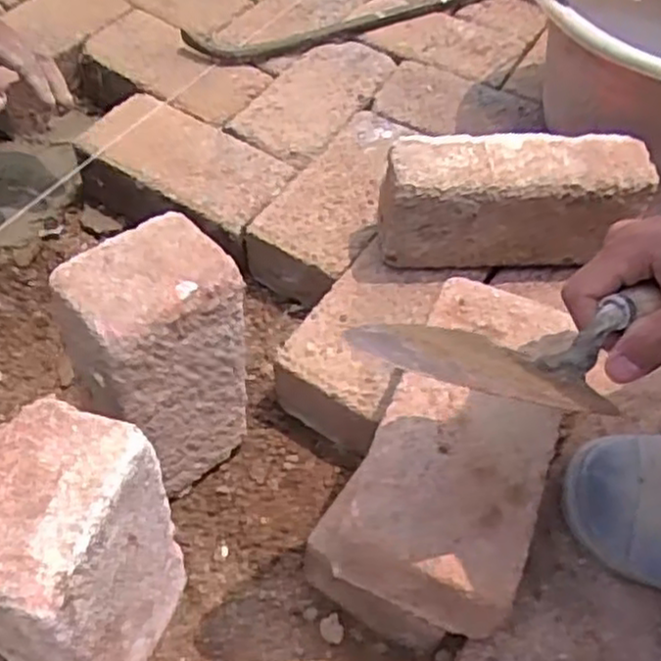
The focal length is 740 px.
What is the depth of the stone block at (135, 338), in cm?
53.9
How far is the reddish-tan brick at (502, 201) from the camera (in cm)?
62.2
